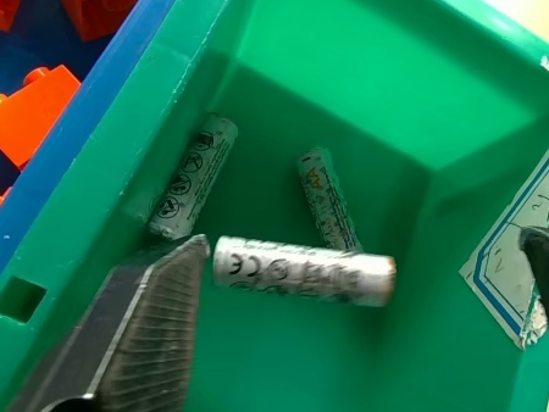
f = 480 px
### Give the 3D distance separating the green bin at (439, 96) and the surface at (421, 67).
About 16 millimeters

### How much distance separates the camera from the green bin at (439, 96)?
About 169 millimeters

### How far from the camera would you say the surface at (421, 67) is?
About 160 millimeters

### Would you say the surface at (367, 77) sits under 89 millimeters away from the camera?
Nope

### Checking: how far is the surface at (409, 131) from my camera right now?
About 196 millimeters

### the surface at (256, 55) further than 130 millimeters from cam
Yep

